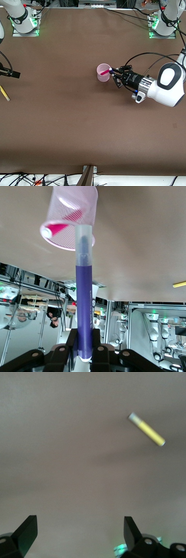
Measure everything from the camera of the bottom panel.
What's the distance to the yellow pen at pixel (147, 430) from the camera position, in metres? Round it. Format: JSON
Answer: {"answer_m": 0.42}
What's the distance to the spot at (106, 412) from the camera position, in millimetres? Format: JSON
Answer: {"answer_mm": 405}
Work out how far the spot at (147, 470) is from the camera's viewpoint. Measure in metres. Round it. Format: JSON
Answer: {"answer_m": 0.48}
